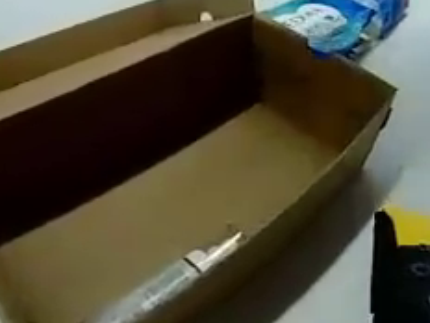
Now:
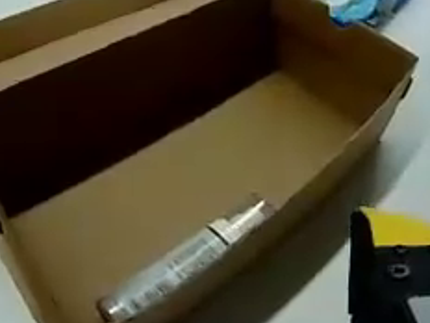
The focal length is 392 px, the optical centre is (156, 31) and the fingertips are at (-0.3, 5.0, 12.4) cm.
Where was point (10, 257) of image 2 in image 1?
out of view
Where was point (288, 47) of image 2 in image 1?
[269, 79]
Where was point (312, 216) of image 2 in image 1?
[286, 246]
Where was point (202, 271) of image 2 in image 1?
[175, 299]
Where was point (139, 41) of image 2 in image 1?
[124, 76]
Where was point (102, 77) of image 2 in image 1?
[88, 111]
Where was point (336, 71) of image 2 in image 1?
[316, 102]
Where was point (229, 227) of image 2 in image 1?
[205, 258]
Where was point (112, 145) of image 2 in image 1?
[96, 177]
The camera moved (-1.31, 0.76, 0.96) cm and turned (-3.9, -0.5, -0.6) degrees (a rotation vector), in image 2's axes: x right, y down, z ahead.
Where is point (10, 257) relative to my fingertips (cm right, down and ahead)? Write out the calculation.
Same point in image 1: out of view, so can't triangulate
Estimated depth: about 14.5 cm
Right of the camera: about -6.5 cm
Down from the camera: about 10.1 cm
Offset = (right, down, depth) - fingertips = (-6.5, 10.1, 14.5) - (-0.3, 5.0, 12.4) = (-6.2, 5.1, 2.1) cm
Would the fingertips close on that exact spot? no
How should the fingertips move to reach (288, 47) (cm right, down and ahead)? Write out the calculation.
Same point in image 1: (269, 79)
Lens distortion: too large to triangulate
Estimated depth: about 35.2 cm
Right of the camera: about 12.4 cm
Down from the camera: about 1.5 cm
Offset = (right, down, depth) - fingertips = (12.4, 1.5, 35.2) - (-0.3, 5.0, 12.4) = (12.7, -3.5, 22.8) cm
Would the fingertips close on that exact spot? no
